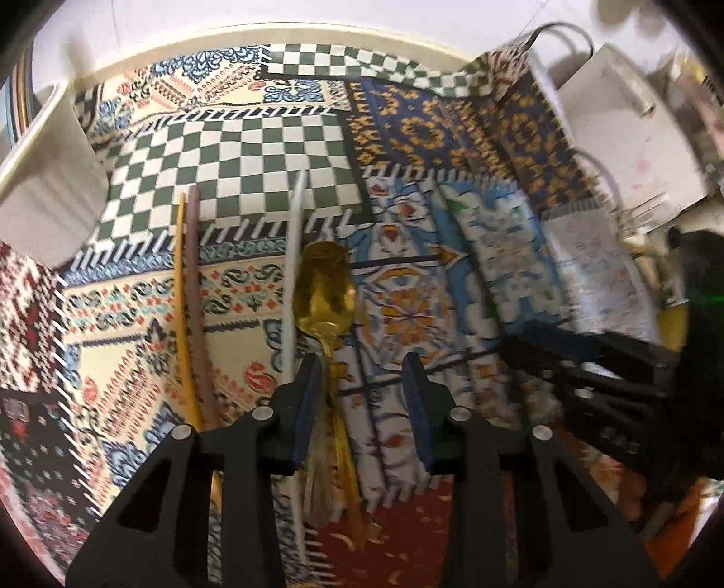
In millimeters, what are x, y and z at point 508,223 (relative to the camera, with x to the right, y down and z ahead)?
(125, -58, 209)

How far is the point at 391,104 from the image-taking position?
8.28 inches

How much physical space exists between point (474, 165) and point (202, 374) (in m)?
0.258

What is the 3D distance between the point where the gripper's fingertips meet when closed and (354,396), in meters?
0.022

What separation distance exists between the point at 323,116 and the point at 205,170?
0.099m

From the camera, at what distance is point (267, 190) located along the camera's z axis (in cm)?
15.5

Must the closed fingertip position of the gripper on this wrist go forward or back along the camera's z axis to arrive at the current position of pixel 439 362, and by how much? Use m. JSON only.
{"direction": "forward", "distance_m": 0.026}

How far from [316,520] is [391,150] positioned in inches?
9.84

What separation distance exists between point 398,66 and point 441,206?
18.7cm

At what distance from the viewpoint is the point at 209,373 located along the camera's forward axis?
0.119 metres

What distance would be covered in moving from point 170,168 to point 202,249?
0.232 feet

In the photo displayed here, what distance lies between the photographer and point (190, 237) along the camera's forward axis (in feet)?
0.434

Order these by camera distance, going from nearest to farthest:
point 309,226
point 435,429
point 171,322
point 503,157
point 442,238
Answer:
point 435,429 → point 171,322 → point 309,226 → point 442,238 → point 503,157

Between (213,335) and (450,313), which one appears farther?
(450,313)

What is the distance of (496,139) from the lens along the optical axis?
248mm

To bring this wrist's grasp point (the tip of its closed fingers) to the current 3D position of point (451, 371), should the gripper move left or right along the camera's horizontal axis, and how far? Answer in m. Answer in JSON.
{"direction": "right", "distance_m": 0.054}

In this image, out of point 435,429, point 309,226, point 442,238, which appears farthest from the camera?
point 442,238

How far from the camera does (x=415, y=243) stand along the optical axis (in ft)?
0.564

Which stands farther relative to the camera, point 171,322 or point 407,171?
point 407,171

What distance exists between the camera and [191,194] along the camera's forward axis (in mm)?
138

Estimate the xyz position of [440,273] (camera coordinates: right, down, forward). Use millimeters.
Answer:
(49, -12, 173)

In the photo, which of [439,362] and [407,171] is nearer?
[439,362]

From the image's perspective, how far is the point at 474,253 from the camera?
184 mm

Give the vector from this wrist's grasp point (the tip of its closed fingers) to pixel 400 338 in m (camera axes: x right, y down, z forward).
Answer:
(0.021, -0.009, 0.023)

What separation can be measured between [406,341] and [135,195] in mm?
196

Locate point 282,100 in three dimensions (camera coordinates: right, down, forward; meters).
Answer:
(-0.065, -0.155, 0.180)

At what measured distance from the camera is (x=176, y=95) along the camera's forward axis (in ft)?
0.500
